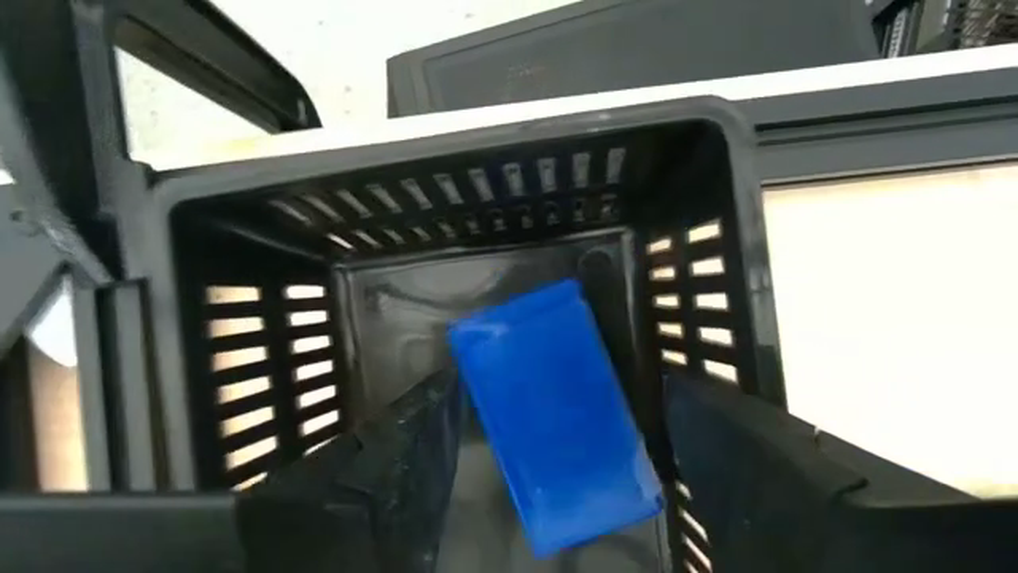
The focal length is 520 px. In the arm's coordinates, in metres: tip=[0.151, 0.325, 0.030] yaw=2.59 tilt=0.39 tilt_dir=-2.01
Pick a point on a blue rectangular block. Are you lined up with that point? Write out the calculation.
Blue rectangular block: at (555, 417)
Where the gripper would land: (559, 377)
Error right in the image: about -0.001 m
Error up in the image: about -0.009 m
Image right, in the arm's axes = (cos(yaw), sin(yaw)) = (cos(2.59), sin(2.59)) = (-0.852, 0.524)
Image up, in the arm's axes = (-sin(yaw), cos(yaw)) = (-0.524, -0.852)
Move = error right * image right + error up * image up = -0.001 * (-0.852, 0.524) + (-0.009) * (-0.524, -0.852) = (0.006, 0.007) m
Target = tip + move = (0.151, 0.325) + (0.006, 0.007) = (0.157, 0.332) m
Distance to move = sqrt(0.006^2 + 0.007^2) = 0.009 m
Lined up (within 0.02 m)? 0.009 < 0.02, so yes
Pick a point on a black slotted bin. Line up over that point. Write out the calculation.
Black slotted bin: at (256, 320)
Where the gripper would land: (559, 377)
Error right in the image: about -0.067 m
Error up in the image: about 0.014 m
Image right, in the arm's axes = (cos(yaw), sin(yaw)) = (cos(2.59), sin(2.59)) = (-0.852, 0.524)
Image up, in the arm's axes = (-sin(yaw), cos(yaw)) = (-0.524, -0.852)
Move = error right * image right + error up * image up = -0.067 * (-0.852, 0.524) + 0.014 * (-0.524, -0.852) = (0.050, -0.047) m
Target = tip + move = (0.151, 0.325) + (0.050, -0.047) = (0.201, 0.278) m
Distance to move = sqrt(0.050^2 + (-0.047)^2) = 0.069 m
Lined up before moving (within 0.02 m)? 0.069 >= 0.02, so no
